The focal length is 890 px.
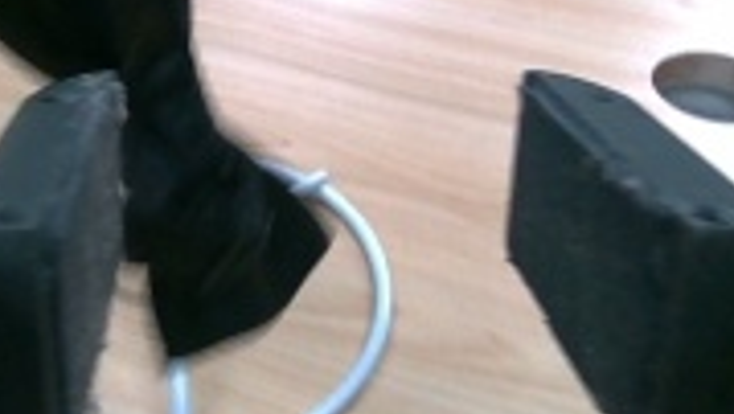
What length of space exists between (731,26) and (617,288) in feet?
1.22

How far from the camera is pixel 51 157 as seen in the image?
0.08m

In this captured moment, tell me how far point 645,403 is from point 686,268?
0.046ft

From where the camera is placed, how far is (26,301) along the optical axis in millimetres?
68

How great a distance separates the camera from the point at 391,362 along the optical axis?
282 millimetres

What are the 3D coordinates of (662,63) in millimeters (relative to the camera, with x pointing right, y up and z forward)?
(125, 63, 397)

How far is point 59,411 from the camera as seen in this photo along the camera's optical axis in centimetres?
7.3

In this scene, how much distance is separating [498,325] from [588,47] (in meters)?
0.17

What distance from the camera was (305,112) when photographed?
36.8cm

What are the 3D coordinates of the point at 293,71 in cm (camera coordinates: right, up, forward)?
(-3.3, 6.0, 39.0)

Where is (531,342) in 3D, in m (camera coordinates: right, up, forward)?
(0.049, -0.041, 0.290)

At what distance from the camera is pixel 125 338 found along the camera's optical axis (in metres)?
0.28

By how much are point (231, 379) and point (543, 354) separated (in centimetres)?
9.5

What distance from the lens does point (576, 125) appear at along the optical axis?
0.09 meters

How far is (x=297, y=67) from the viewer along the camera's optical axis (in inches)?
15.42

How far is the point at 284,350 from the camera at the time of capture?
28.3 centimetres
